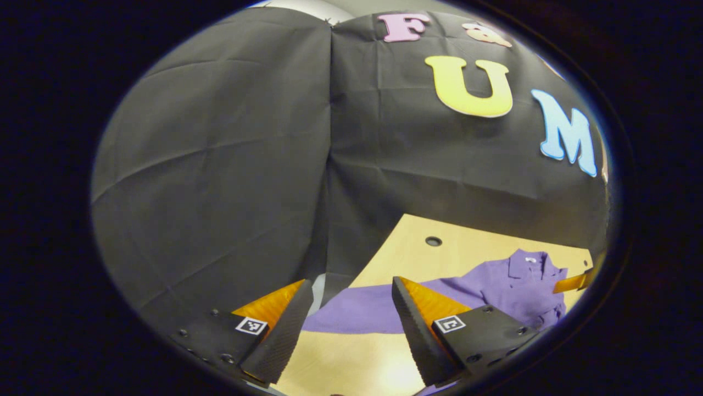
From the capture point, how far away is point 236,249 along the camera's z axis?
0.528 meters

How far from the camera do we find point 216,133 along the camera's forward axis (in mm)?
389

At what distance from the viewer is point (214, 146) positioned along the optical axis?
400 millimetres

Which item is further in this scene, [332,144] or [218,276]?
[332,144]

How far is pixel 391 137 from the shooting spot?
2.318 ft

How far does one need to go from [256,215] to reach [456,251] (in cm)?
73.1

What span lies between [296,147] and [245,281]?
690mm

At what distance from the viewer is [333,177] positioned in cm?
94.7

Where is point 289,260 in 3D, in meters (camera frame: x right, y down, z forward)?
(-0.312, 0.328, 0.779)

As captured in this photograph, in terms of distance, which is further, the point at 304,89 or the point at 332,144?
the point at 332,144

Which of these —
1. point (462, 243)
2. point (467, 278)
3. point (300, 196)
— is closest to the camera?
point (467, 278)

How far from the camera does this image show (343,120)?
2.671 ft

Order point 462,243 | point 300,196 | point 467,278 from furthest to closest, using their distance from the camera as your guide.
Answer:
1. point 300,196
2. point 462,243
3. point 467,278

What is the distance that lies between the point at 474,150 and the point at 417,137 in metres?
0.240

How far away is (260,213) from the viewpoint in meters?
0.617

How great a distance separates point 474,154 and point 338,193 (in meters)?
0.708

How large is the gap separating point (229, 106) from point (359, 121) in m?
0.588

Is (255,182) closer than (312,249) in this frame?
Yes

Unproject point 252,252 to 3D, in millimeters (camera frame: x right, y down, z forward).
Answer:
(-400, 229, 592)

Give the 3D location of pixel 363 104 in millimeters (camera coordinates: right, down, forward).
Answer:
(51, -530, 724)

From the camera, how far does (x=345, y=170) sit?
89.9 cm

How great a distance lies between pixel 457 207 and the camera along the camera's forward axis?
0.624 metres

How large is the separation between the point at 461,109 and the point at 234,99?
0.820 meters
